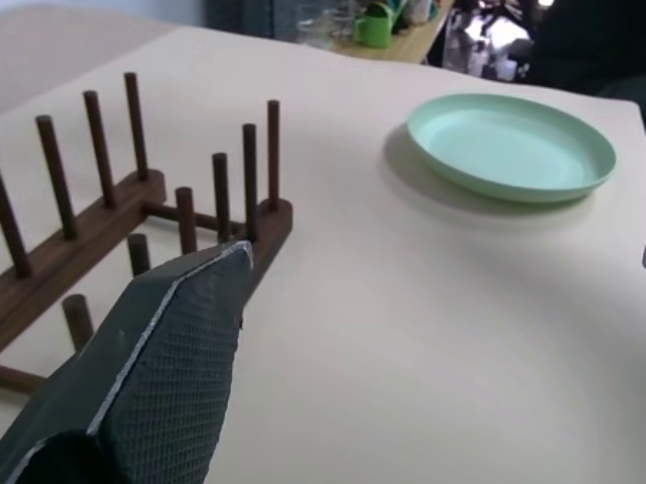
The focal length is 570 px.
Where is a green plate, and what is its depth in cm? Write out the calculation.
Position in the image: (512, 146)
Edge pixels: (407, 123), (610, 174)
Apparent size = sqrt((610 - 407)^2 + (174 - 123)^2) = 209 px
True size ≈ 18.8 cm
Distance from the camera = focal length * true size / apparent size = 570 * 18.8 / 209 = 51.3 cm
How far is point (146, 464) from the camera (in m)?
0.064
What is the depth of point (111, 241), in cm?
36.3
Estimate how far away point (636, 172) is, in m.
0.528
